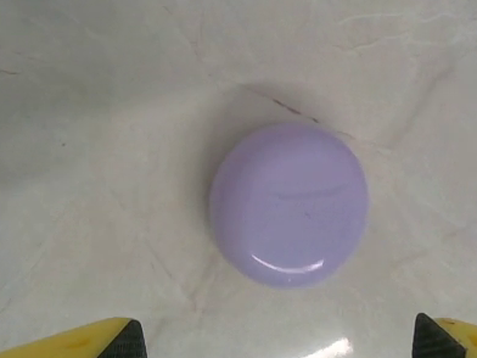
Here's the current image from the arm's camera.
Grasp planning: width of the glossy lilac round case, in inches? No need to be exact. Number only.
2
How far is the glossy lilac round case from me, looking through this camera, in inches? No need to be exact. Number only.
5
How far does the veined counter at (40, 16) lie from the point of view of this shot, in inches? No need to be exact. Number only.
5
